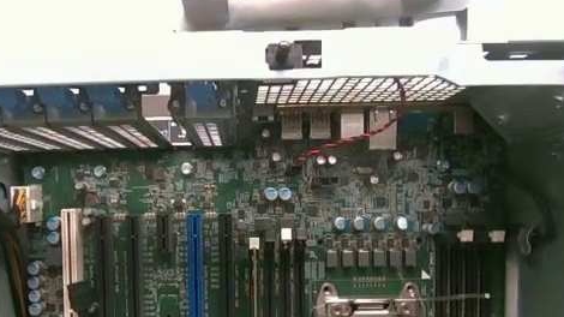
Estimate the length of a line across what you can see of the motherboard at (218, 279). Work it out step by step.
True size: about 31.3 cm
Edge pixels: (27, 286), (493, 269)
Apparent size = sqrt((493 - 27)^2 + (286 - 269)^2) = 466 px
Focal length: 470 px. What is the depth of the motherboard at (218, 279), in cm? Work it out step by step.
Depth = focal length * true size / apparent size = 470 * 31.3 / 466 = 31.6 cm
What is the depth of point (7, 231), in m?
0.270
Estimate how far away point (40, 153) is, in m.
0.317
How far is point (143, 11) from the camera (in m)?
0.324
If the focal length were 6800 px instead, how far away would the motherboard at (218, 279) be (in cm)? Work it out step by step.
Depth = focal length * true size / apparent size = 6800 * 31.3 / 466 = 456.7 cm
